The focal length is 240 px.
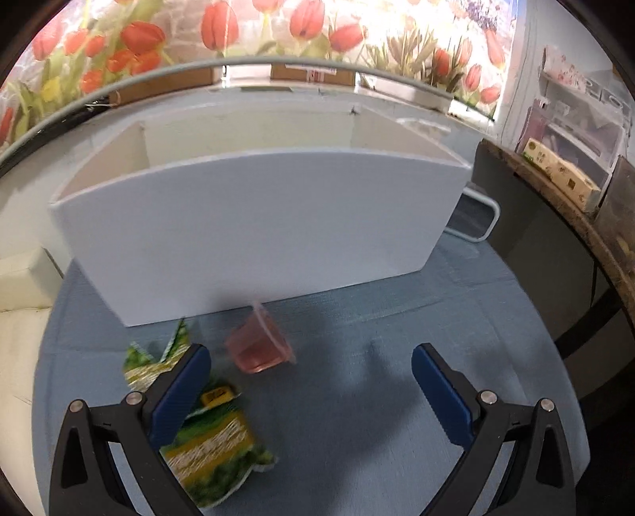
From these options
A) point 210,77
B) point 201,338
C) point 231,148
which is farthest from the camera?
point 210,77

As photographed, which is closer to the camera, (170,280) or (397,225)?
(170,280)

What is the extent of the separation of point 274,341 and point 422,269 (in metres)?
0.177

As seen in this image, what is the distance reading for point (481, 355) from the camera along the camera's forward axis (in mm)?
174

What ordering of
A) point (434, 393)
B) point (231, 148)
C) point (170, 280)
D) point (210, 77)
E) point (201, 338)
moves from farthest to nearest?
point (210, 77) > point (231, 148) > point (201, 338) > point (170, 280) > point (434, 393)

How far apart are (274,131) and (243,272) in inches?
8.44

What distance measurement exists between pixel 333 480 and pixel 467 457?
0.349 feet

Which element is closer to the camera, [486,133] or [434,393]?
[434,393]

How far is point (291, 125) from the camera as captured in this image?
0.270 metres

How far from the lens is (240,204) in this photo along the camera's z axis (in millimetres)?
117

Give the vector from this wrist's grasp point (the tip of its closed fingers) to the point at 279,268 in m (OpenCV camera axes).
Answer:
(-0.022, -0.039, 0.033)

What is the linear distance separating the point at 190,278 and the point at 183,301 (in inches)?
1.04

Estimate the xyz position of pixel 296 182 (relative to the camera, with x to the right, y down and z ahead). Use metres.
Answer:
(-0.009, -0.047, 0.118)

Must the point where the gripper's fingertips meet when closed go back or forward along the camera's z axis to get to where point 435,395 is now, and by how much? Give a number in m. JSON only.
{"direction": "back", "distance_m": 0.049}

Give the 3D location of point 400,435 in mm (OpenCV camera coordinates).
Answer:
(58, 107, 130)

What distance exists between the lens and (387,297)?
20.9 centimetres

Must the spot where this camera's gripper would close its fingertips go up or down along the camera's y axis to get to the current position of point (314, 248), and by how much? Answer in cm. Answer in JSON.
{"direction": "up", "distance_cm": 5.2}

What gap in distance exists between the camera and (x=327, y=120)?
278 millimetres

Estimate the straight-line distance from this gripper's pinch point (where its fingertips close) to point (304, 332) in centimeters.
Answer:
4.8

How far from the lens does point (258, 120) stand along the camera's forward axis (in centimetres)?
25.1

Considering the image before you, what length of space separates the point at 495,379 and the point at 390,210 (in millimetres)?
177

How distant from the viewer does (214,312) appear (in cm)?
17.8

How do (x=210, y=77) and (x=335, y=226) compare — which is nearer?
(x=335, y=226)

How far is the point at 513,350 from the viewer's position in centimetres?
17.9

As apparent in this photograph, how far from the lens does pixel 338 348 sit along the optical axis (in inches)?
6.76

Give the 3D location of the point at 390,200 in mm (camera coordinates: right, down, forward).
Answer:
(50, -48, 148)
